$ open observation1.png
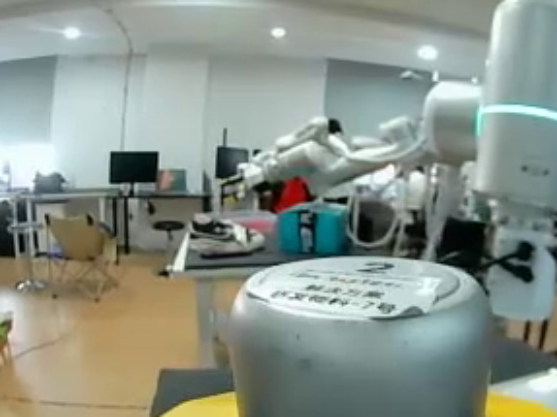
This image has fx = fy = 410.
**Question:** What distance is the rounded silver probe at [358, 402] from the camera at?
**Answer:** 0.2 feet.

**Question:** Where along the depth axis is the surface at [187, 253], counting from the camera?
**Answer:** 5.1 feet.

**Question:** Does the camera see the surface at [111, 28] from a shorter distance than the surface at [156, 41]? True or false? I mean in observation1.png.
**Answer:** True.

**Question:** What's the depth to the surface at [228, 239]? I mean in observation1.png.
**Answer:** 5.1 feet.

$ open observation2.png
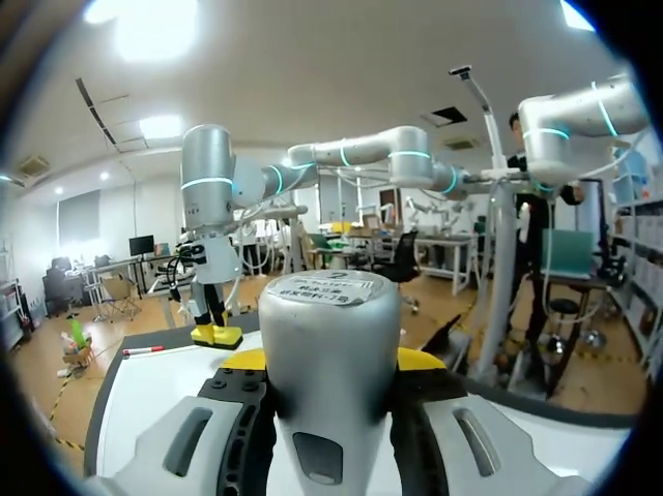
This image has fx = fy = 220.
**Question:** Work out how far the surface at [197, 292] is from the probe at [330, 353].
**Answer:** 1.2 feet.

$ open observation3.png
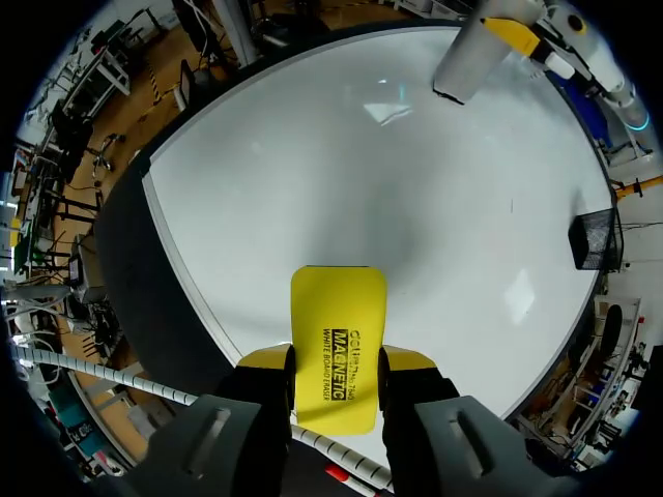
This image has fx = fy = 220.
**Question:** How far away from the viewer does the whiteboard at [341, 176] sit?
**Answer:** 0.6 feet.

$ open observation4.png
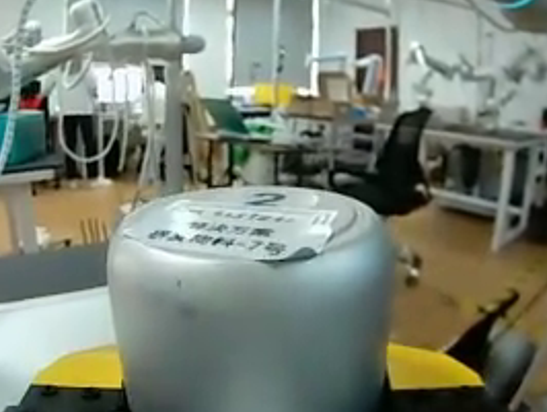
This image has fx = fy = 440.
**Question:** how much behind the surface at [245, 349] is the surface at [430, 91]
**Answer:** 10.5 feet.

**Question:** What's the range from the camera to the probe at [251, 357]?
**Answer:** 0.2 feet.

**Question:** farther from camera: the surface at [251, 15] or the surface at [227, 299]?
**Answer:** The surface at [251, 15].

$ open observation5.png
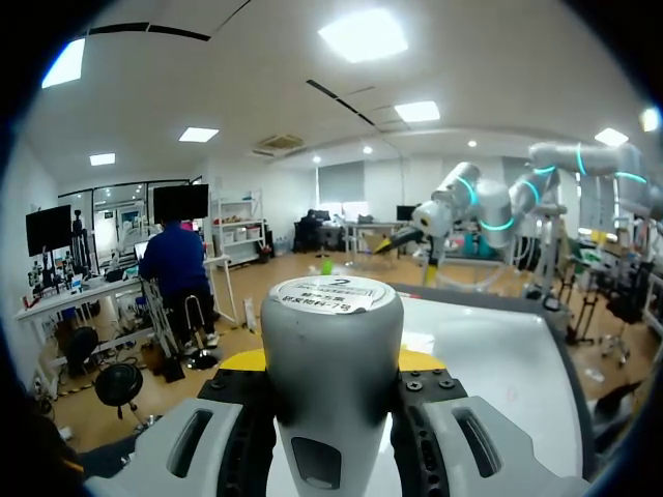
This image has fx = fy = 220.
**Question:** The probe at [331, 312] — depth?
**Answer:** 0.2 feet.

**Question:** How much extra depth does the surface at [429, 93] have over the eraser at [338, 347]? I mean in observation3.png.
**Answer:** 0.3 feet.

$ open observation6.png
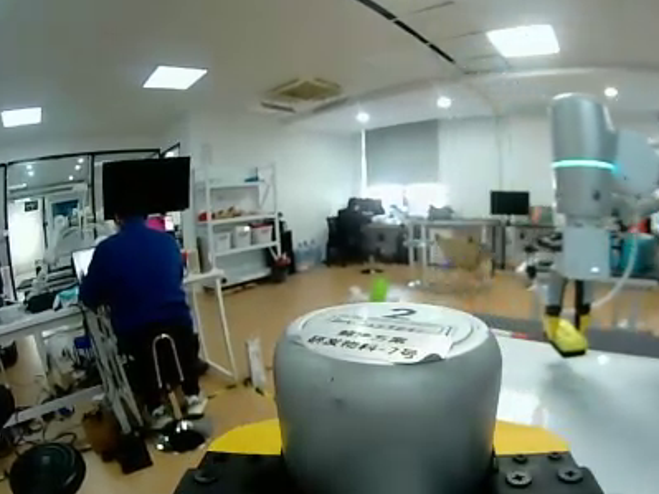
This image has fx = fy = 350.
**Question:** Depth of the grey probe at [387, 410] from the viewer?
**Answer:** 0.2 feet.

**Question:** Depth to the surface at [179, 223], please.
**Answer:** 16.5 feet.

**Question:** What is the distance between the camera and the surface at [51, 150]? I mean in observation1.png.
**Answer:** 15.1 feet.

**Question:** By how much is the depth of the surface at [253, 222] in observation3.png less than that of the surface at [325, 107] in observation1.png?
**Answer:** 16.0 feet.

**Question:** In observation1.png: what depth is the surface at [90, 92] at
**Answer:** 15.3 feet.

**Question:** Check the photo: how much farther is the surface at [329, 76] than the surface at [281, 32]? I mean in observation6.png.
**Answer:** 3.8 feet.

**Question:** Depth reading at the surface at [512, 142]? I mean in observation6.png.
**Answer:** 15.0 feet.

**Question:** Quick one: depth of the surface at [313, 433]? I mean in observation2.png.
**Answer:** 0.2 feet.

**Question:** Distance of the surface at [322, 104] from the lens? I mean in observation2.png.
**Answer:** 7.8 feet.

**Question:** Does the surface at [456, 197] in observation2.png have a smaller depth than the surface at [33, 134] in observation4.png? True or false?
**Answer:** True.

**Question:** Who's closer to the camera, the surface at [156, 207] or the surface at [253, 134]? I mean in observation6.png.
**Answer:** The surface at [156, 207].

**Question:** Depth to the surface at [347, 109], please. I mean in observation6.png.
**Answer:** 16.1 feet.

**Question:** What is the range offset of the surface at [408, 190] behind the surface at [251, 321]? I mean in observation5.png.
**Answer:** 9.8 feet.

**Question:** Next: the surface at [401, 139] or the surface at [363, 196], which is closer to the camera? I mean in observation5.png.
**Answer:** The surface at [401, 139].

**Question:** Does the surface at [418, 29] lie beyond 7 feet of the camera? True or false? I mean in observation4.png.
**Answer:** True.

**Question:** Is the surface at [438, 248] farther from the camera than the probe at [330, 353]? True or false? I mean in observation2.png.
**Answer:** True.

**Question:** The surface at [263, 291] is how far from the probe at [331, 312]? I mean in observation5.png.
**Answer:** 10.6 feet.

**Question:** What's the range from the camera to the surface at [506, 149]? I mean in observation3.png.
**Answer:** 0.6 feet.

